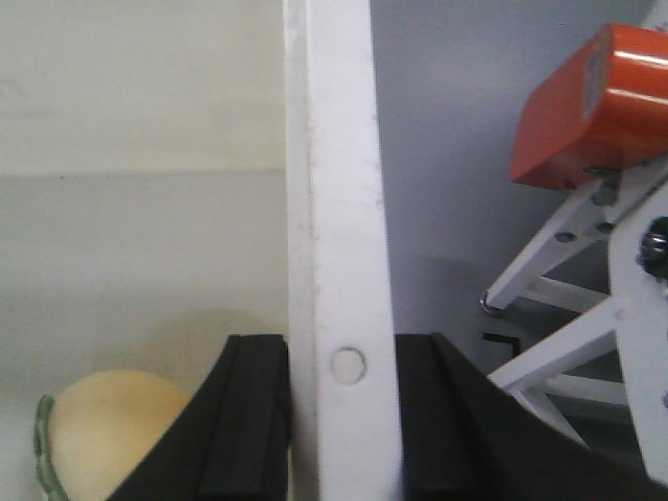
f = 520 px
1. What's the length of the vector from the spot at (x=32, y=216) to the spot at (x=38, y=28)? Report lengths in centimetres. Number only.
15.6
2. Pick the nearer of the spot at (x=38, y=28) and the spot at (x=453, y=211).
spot at (x=38, y=28)
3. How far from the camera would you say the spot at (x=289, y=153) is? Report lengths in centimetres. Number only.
12.4
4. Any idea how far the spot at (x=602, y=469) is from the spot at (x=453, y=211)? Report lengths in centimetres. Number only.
125.5
